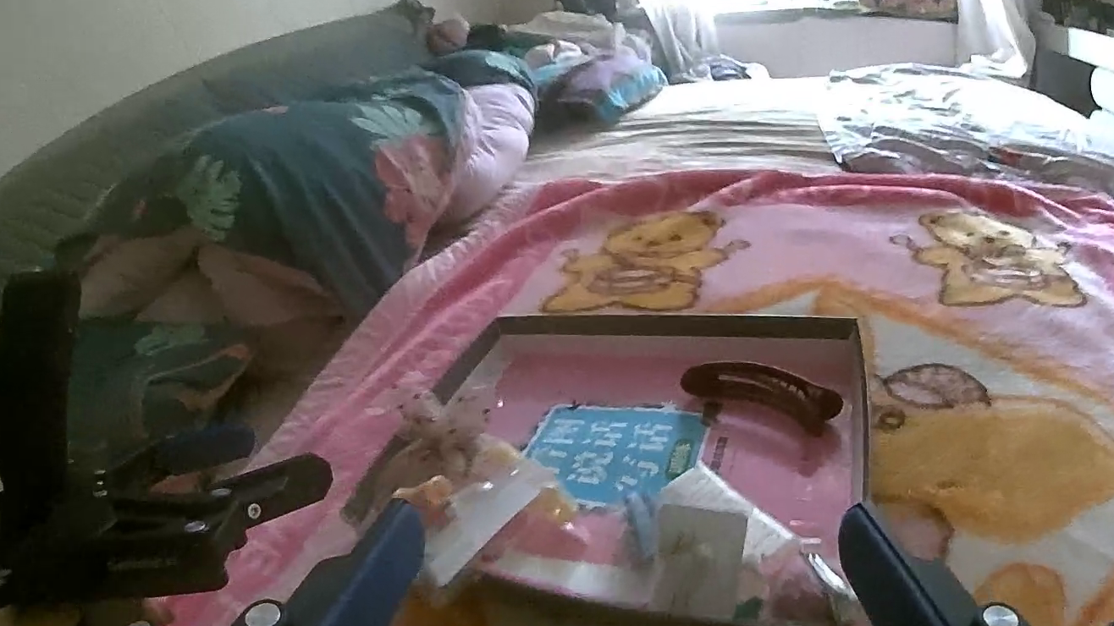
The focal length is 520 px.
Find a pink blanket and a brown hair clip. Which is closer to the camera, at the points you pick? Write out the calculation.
Pink blanket: at (1016, 485), depth ≈ 24.1 cm
Brown hair clip: at (759, 391), depth ≈ 33.4 cm
Compare the depths: 24.1 < 33.4
Closer: pink blanket
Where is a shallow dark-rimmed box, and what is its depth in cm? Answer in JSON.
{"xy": [679, 326], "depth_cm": 39.3}
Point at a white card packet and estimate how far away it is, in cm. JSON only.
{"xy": [704, 553], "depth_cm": 21.9}
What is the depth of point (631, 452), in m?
0.33
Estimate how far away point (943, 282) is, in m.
0.41
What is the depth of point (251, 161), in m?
0.41
